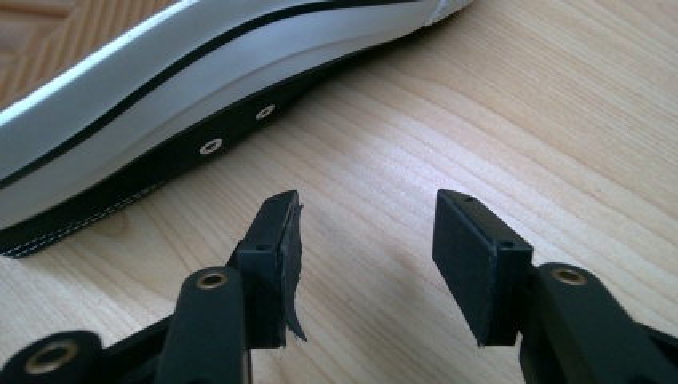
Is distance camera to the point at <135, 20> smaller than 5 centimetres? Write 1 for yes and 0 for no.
0

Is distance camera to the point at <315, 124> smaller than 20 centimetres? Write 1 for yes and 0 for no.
1

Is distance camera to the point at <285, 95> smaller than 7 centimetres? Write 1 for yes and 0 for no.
0

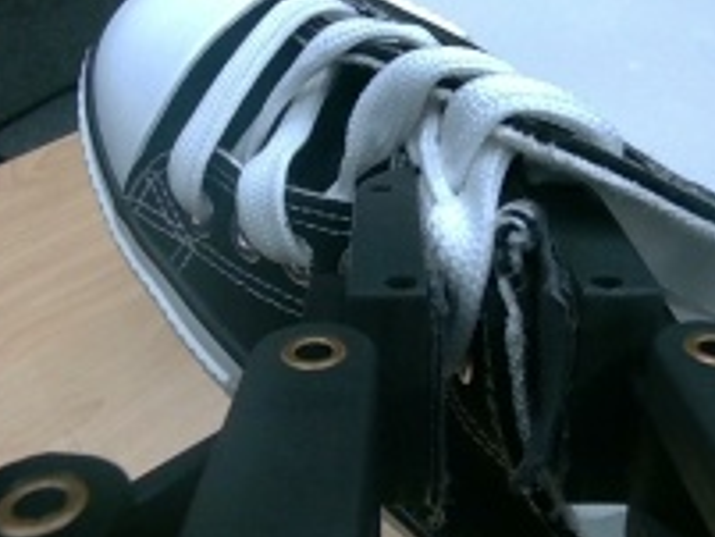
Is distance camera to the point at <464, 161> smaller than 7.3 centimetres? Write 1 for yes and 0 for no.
0

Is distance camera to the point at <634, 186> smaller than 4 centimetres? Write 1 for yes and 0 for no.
0

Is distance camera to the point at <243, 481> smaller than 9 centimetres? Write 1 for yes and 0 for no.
1

